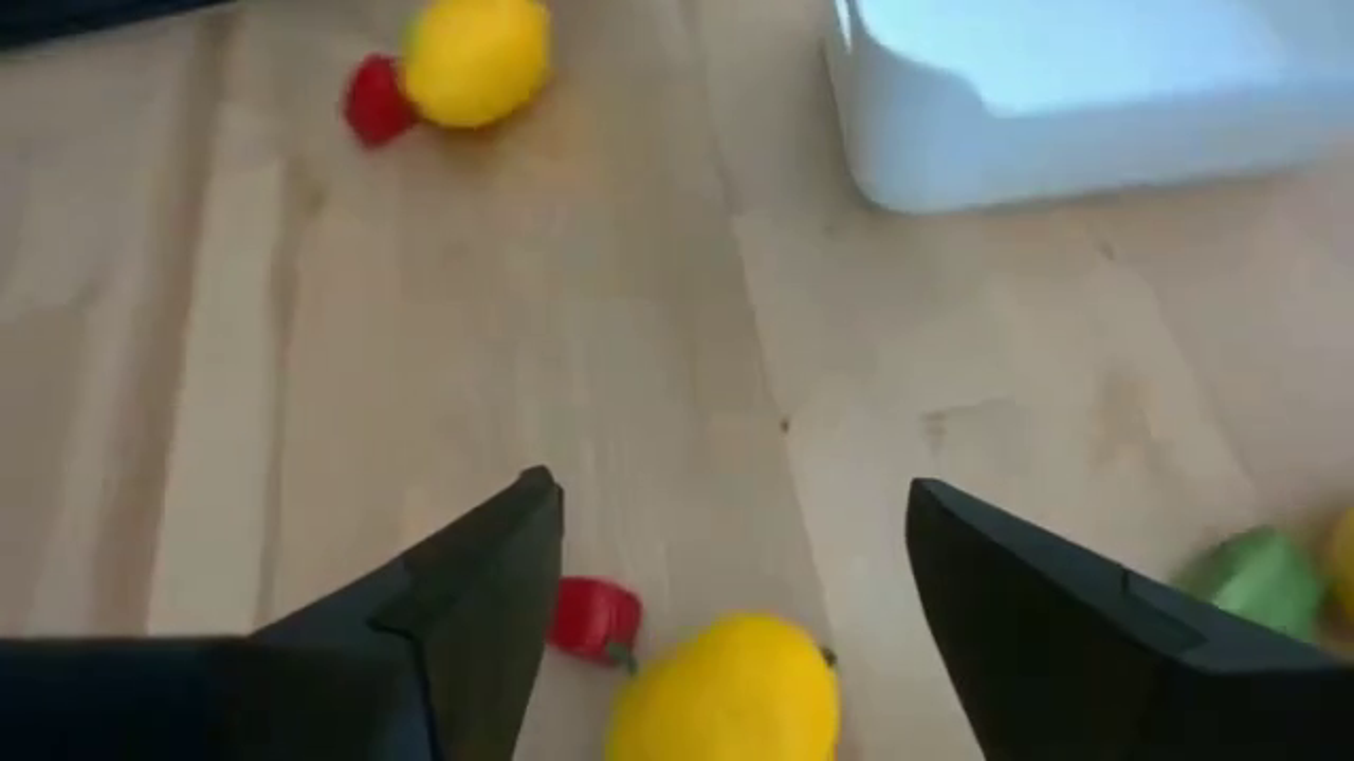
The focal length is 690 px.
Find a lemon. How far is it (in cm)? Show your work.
Pixel: (728, 688)
Opposite edges: (623, 687), (838, 687)
Size in the image = 838 - 623 = 215 px
Real size ≈ 5.6 cm
Distance = focal length · real size / size in the image = 690 · 5.6 / 215 = 18.0 cm
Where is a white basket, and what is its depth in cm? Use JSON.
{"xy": [1016, 157], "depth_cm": 23.3}
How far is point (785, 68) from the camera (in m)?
0.299
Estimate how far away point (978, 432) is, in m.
0.226
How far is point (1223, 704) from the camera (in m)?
0.053
